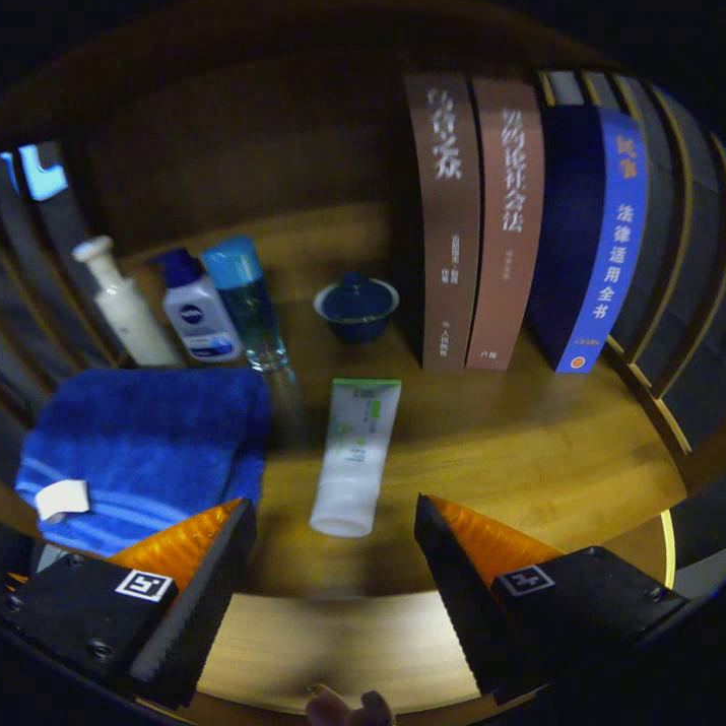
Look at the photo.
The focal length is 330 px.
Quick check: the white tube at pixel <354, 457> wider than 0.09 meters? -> No.
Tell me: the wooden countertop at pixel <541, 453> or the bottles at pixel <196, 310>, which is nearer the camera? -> The wooden countertop.
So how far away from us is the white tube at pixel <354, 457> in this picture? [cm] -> 21.8 centimeters.
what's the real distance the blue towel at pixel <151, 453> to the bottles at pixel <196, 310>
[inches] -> 6.2 inches.
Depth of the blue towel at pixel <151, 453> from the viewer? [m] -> 0.175 meters.
